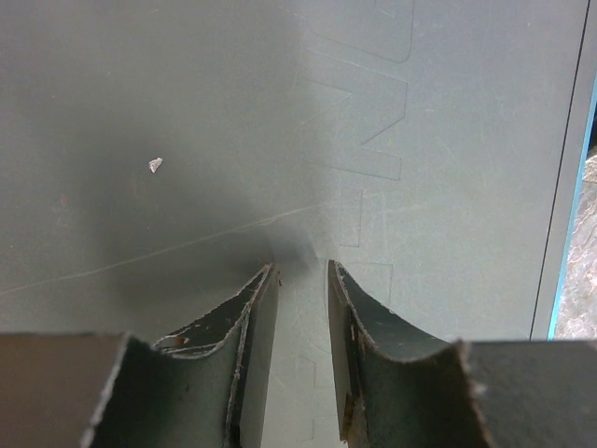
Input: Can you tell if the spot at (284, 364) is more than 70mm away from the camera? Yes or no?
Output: yes
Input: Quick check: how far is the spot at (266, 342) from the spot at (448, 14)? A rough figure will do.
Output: 154mm
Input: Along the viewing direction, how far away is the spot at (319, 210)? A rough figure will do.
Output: 155mm
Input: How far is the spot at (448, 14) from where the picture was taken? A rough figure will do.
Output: 157mm
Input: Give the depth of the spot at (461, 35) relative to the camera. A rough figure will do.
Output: 161mm
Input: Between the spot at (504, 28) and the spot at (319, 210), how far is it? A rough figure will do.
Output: 123mm
